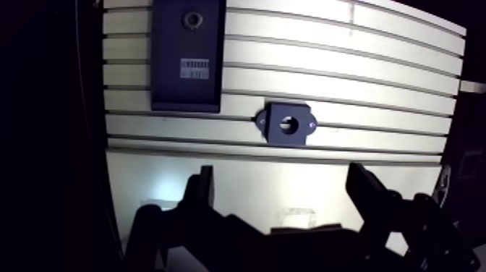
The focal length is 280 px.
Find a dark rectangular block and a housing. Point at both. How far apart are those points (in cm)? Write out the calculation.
Dark rectangular block: at (185, 82), depth ≈ 48.8 cm
Housing: at (288, 124), depth ≈ 51.9 cm
Difference in the image plane ≈ 20.5 cm
Depth difference = 51.9 - 48.8 = 3.1 cm
Straight-line distance = √(difference in the image plane² + depth difference²) = √(20.5² + 3.1²) = 20.7 cm
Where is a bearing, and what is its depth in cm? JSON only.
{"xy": [192, 19], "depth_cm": 44.8}
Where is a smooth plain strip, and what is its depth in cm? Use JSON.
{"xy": [239, 189], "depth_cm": 56.6}
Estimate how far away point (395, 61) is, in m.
0.487
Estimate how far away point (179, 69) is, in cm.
47.9
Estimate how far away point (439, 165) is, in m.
0.562
